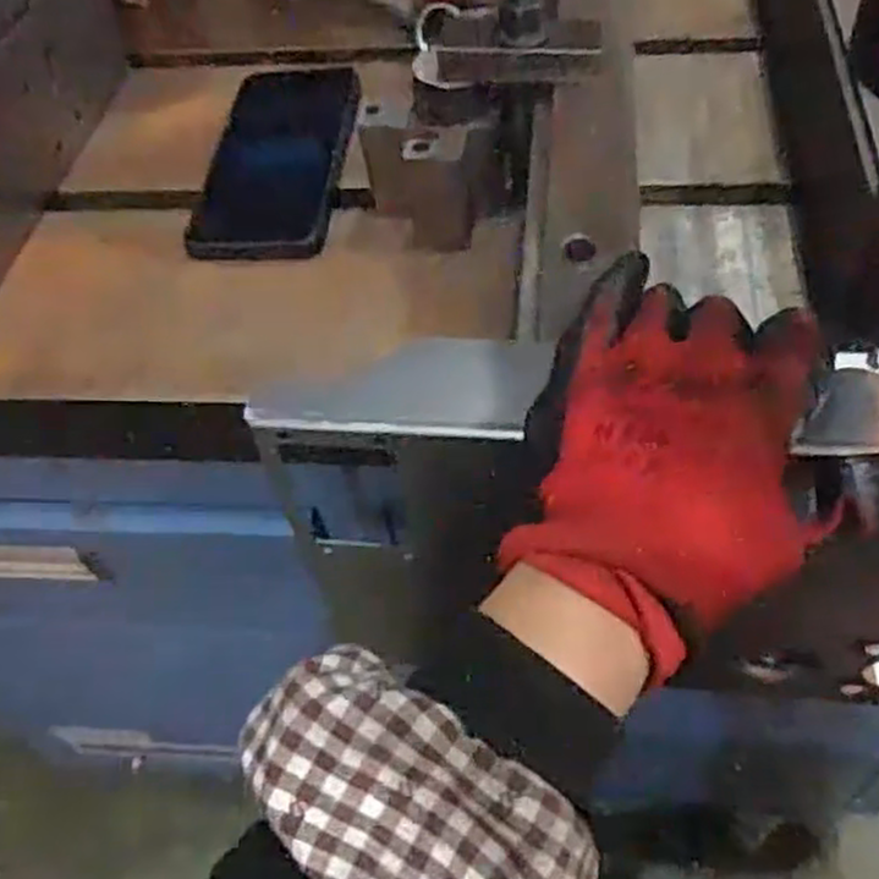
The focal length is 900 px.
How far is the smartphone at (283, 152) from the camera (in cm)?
56.0
